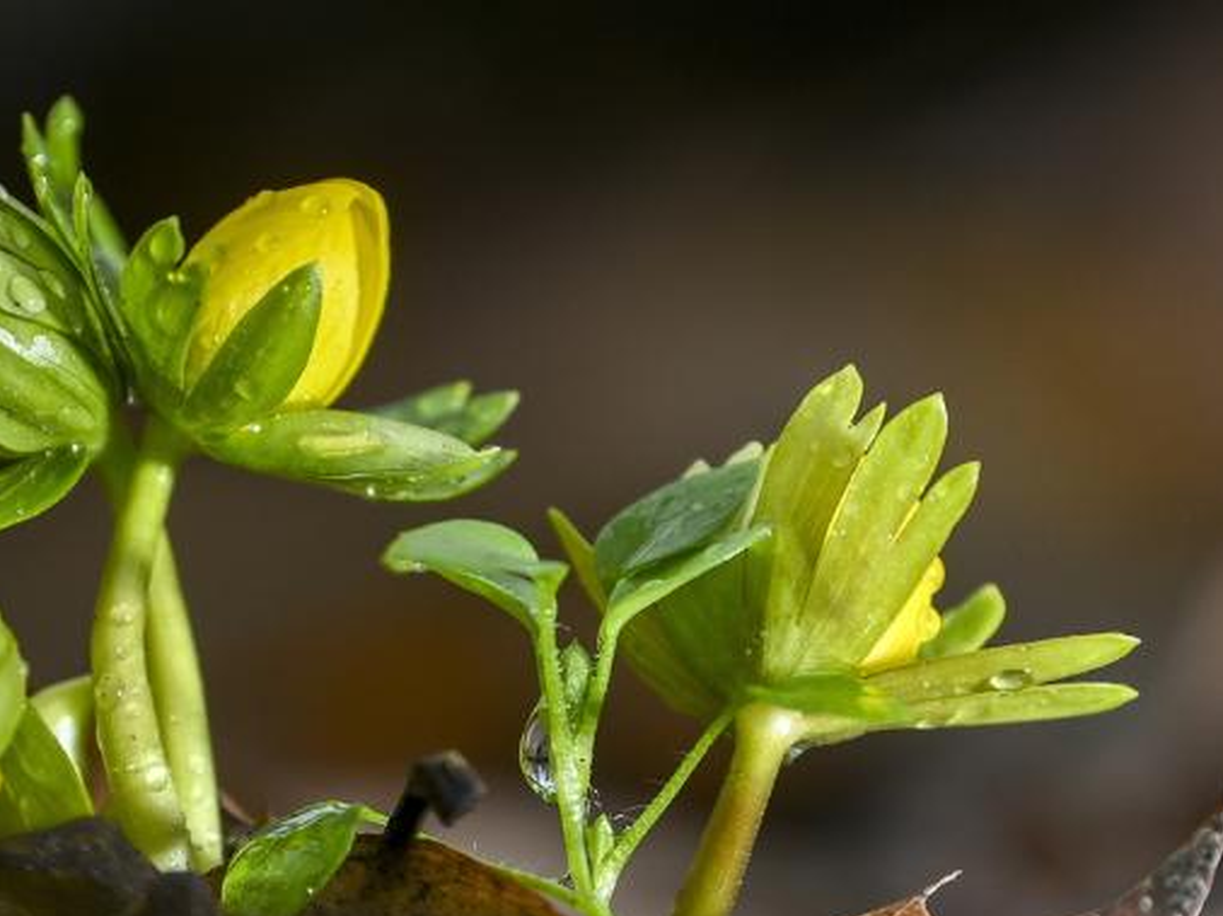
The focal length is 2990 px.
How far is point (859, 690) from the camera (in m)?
0.19
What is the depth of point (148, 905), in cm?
18.3
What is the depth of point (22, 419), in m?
0.20
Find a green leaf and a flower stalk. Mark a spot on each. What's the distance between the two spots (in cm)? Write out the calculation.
Green leaf: at (361, 455), depth: about 19.7 cm
Flower stalk: at (131, 661), depth: about 20.5 cm
Difference in the image plane: about 2.1 cm
Depth difference = 20.5 - 19.7 = 0.8 cm
Straight-line distance = sqrt(difference in the image plane^2 + depth difference^2) = sqrt(2.1^2 + 0.8^2) = 2.2 cm
